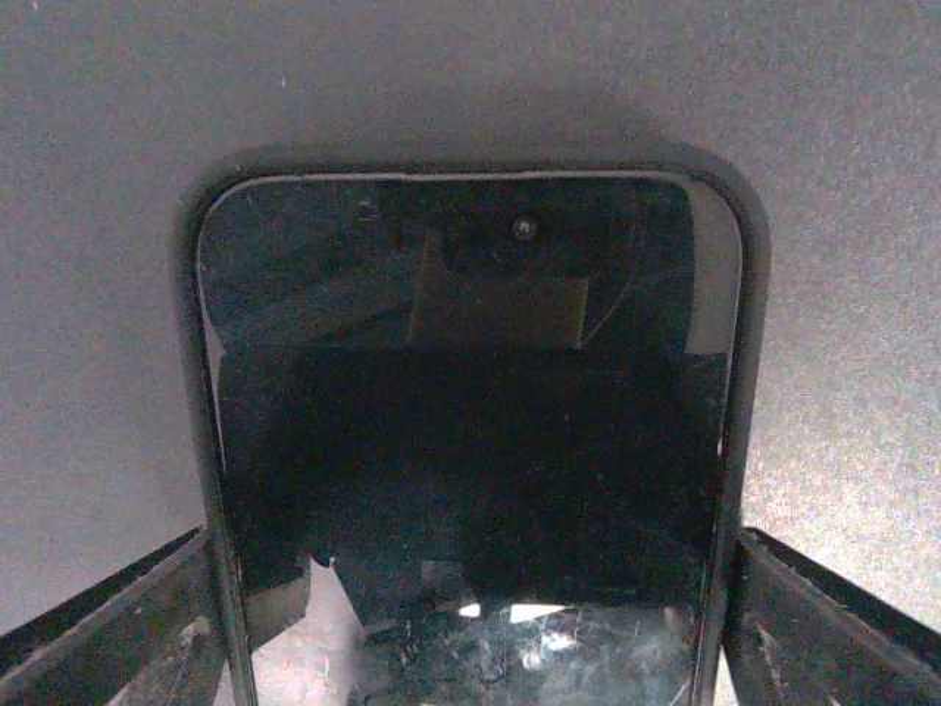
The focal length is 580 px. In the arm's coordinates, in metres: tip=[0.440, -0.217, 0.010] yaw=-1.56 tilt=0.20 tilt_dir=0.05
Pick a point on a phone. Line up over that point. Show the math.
Phone: at (472, 371)
Going straight down, the gripper lands at: (475, 556)
Error right in the image ≈ -0.001 m
Error up in the image ≈ 0.033 m
Image right, in the arm's axes = (cos(yaw), sin(yaw)) = (cos(-1.56), sin(-1.56)) = (0.011, -1.000)
Image up, in the arm's axes = (-sin(yaw), cos(yaw)) = (1.000, 0.011)
Move = error right · image right + error up · image up = -0.001 · (0.011, -1.000) + 0.033 · (1.000, 0.011) = (0.033, 0.001) m
Goal = tip + move = (0.440, -0.217) + (0.033, 0.001) = (0.473, -0.216) m
Length of the move = √(0.033² + 0.001²) = 0.033 m
Already lined up (within 0.02 m)? 0.033 ≥ 0.02, so no
